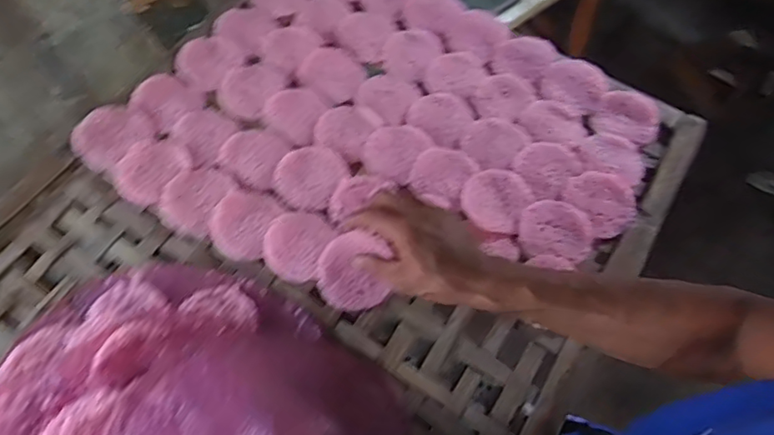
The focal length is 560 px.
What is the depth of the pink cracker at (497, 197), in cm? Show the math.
Endpoints: (460, 199), (535, 199)
Actual size ≈ 8.4 cm
Size in the image = 535 − 460 = 75 px
Distance from the camera = focal length × actual size ÷ size in the image = 560 × 8.4 ÷ 75 = 62.7 cm
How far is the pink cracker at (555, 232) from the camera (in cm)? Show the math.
Endpoints: (518, 233), (593, 233)
Actual size ≈ 8.3 cm
Size in the image = 593 − 518 = 75 px
Distance from the camera = focal length × actual size ÷ size in the image = 560 × 8.3 ÷ 75 = 62.0 cm
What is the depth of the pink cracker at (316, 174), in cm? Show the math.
Endpoints: (330, 149), (289, 205)
Actual size ≈ 7.9 cm
Size in the image = √((330 − 289)² + (205 − 149)²) = 69 px
Distance from the camera = focal length × actual size ÷ size in the image = 560 × 7.9 ÷ 69 = 64.1 cm
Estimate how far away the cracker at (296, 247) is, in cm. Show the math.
Endpoints: (314, 214), (280, 278)
Actual size ≈ 7.7 cm
Size in the image = √((314 − 280)² + (278 − 214)²) = 72 px
Distance from the camera = focal length × actual size ÷ size in the image = 560 × 7.7 ÷ 72 = 59.9 cm
